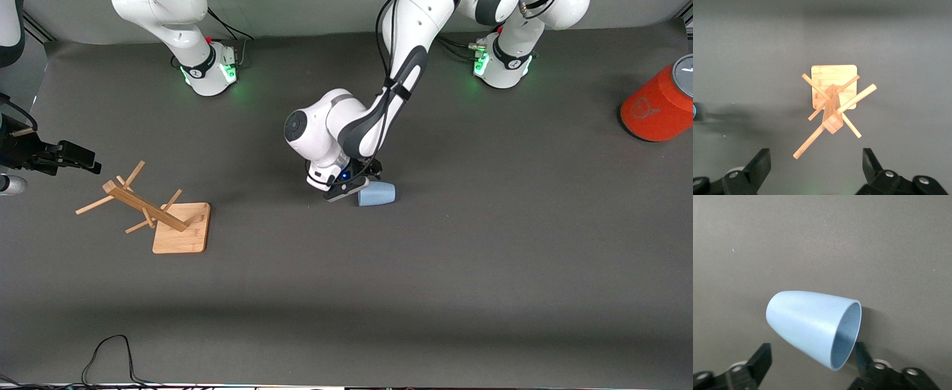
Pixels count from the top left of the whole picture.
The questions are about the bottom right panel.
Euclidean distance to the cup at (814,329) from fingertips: 3.5 cm.
